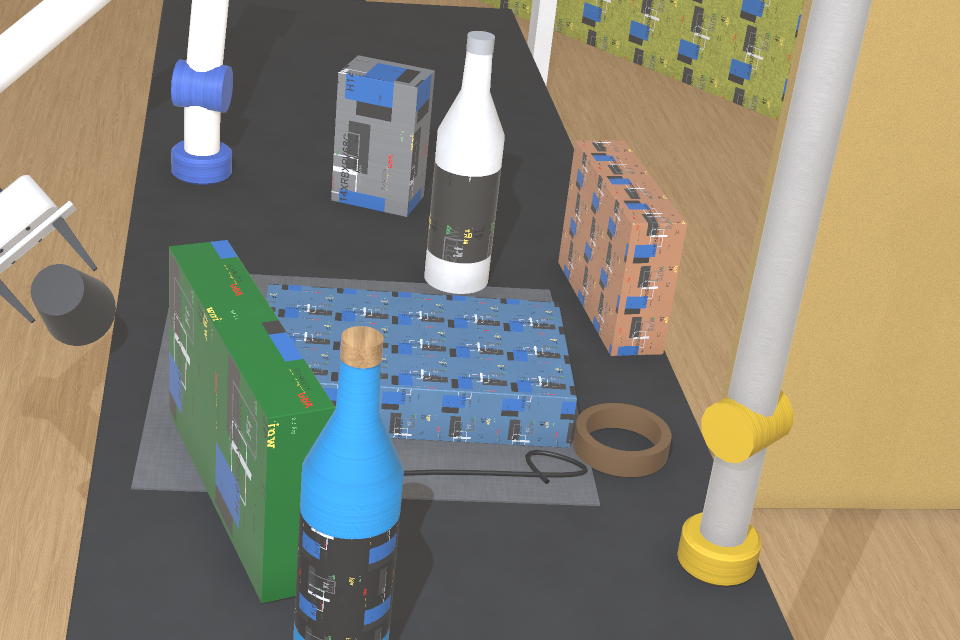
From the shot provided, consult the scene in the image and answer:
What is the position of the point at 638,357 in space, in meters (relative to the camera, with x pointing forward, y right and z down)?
(1.692, 0.176, 0.042)

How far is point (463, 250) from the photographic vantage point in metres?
1.746

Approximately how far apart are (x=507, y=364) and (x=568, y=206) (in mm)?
353

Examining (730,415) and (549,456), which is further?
(549,456)

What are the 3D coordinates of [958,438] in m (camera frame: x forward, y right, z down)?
(2.893, 0.909, 0.225)

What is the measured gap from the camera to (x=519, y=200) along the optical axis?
201.8cm

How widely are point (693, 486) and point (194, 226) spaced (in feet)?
2.382

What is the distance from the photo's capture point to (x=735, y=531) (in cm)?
134.1

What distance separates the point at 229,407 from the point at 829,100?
1.801 ft

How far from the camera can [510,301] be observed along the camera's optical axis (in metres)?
1.646

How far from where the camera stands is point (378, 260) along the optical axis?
1.831 m

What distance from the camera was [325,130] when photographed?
2.157 m

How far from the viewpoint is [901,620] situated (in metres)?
2.674

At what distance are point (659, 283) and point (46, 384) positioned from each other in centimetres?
176.5

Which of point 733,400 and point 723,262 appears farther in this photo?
point 723,262

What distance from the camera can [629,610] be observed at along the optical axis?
131.4 cm

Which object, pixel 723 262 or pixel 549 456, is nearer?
pixel 549 456

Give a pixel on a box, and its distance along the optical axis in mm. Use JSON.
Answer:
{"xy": [445, 361], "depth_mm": 1524}
